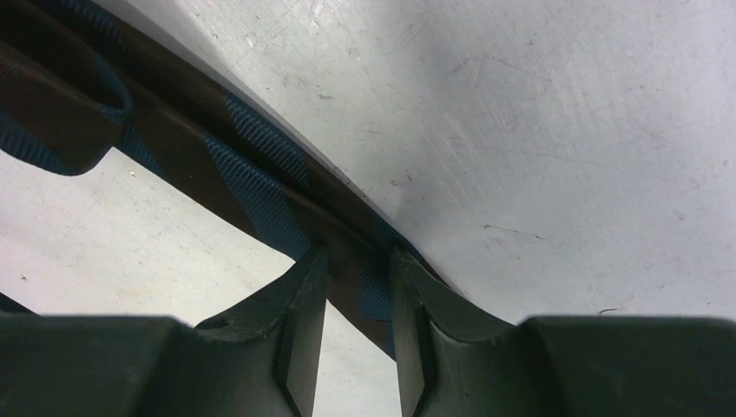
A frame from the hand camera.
Query: how far forward along the gripper's axis is the fabric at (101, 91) relative to the finger tips
(in meters) Just the number.
Result: 0.006
Query: How far left/right must the TCP travel to sit in line with the fabric? (in meters)
Result: left: 0.068
